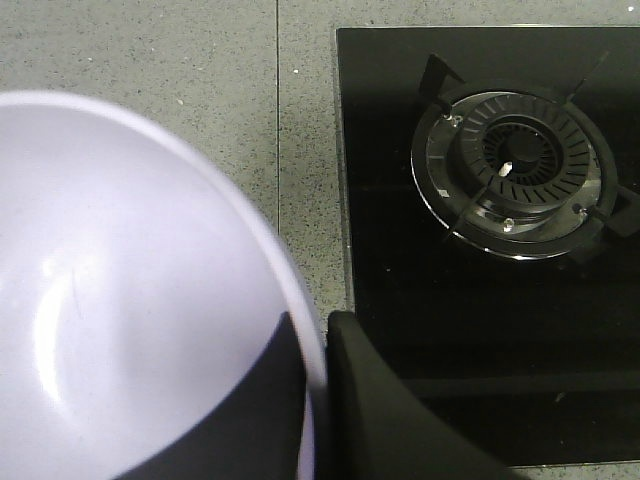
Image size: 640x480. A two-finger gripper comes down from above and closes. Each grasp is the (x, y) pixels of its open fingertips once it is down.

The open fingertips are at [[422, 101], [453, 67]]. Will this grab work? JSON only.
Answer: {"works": true}

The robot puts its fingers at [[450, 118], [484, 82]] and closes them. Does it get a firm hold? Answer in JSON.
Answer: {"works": false, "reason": "slips"}

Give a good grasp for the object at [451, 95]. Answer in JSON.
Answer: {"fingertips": [[421, 97], [459, 72]]}

